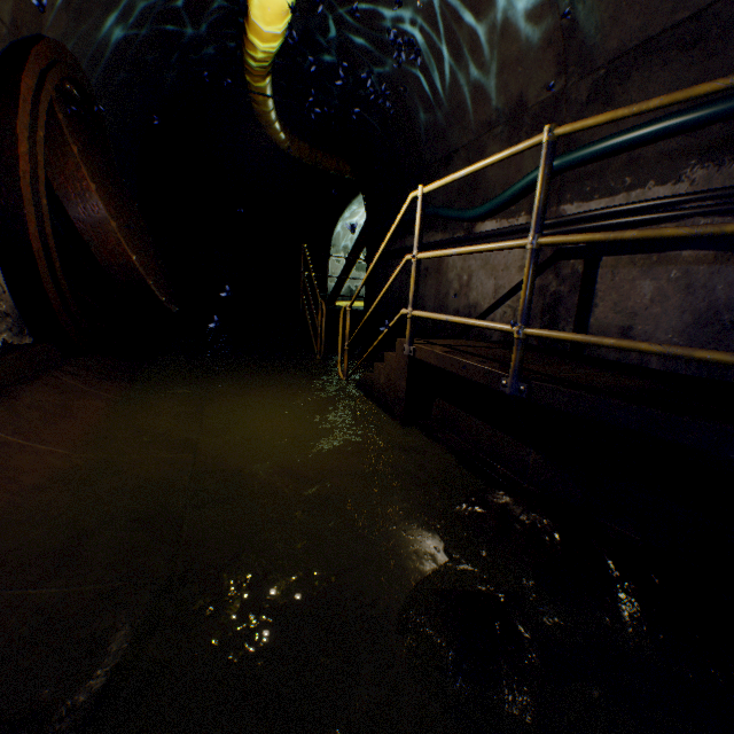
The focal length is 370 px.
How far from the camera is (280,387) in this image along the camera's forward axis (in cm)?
518

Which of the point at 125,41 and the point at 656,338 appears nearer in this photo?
the point at 656,338

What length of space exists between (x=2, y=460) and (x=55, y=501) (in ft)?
1.61

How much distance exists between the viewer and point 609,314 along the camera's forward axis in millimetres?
2951

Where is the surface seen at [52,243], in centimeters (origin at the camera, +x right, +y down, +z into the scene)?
(-269, -106, 314)

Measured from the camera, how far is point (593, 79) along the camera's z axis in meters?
2.94

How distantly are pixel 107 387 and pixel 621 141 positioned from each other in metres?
4.96

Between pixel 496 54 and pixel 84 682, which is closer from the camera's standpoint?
pixel 84 682

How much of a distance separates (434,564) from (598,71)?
3802mm

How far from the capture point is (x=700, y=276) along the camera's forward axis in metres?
2.40

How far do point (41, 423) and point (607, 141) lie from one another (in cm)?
463

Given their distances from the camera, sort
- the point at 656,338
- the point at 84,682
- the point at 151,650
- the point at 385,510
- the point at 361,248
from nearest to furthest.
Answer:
1. the point at 84,682
2. the point at 151,650
3. the point at 385,510
4. the point at 656,338
5. the point at 361,248

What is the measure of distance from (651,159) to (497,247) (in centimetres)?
158

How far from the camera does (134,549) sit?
1.73 metres

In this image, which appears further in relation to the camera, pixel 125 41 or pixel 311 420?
pixel 125 41

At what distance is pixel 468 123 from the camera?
14.2 feet

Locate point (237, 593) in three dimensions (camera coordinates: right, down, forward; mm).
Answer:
(-595, 1045, 1693)

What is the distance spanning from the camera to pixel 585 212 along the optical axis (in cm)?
303

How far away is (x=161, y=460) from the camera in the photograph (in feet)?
8.52

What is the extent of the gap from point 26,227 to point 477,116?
14.7ft

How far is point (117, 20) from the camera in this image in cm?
404

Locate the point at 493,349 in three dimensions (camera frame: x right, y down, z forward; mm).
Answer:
(1076, -151, 3117)

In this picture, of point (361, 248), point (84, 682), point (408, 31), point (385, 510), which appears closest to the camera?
point (84, 682)
